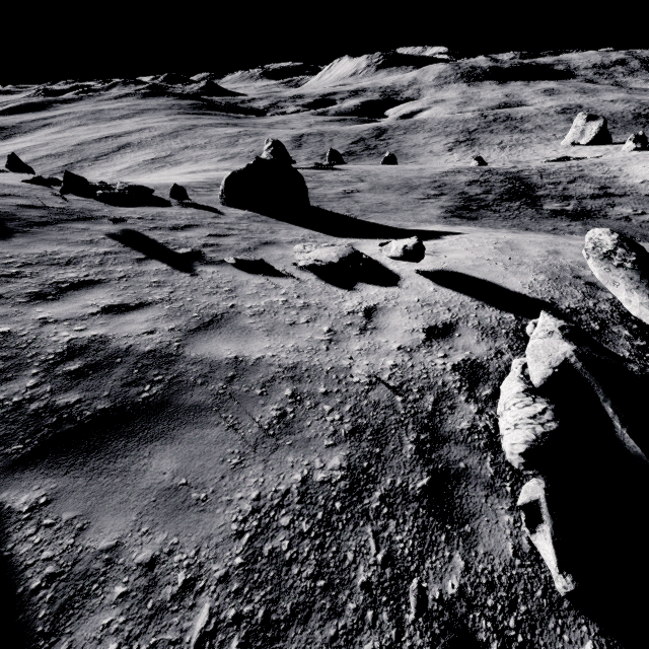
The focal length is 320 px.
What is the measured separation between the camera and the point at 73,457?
2492 millimetres

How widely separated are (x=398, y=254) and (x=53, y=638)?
18.9 ft

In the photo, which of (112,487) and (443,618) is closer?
(443,618)

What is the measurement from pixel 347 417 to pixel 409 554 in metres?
1.17

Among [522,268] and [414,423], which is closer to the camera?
[414,423]

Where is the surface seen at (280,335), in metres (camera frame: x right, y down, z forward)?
(-0.55, 0.13, 4.07)

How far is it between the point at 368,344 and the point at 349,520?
83.5 inches

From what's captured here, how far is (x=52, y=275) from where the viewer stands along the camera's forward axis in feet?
15.6

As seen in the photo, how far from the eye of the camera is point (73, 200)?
8.72 metres

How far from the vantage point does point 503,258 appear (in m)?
7.31

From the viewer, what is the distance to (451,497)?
2488mm

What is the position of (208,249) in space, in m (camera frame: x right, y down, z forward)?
(-2.43, -1.56, 6.79)

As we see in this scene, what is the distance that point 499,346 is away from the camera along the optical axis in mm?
4078

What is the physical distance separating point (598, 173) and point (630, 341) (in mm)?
29263

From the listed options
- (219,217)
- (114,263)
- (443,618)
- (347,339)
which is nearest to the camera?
(443,618)

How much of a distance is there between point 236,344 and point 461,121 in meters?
94.9

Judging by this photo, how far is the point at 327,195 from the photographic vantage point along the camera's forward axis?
16.5 meters

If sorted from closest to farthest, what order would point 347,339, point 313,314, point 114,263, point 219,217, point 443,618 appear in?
point 443,618 < point 347,339 < point 313,314 < point 114,263 < point 219,217

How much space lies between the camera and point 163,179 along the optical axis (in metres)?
19.8

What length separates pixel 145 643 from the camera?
173 cm

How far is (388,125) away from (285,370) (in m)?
91.5

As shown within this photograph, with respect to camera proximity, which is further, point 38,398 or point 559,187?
point 559,187

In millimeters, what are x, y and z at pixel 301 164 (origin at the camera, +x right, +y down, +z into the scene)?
(-3790, -26532, 53906)
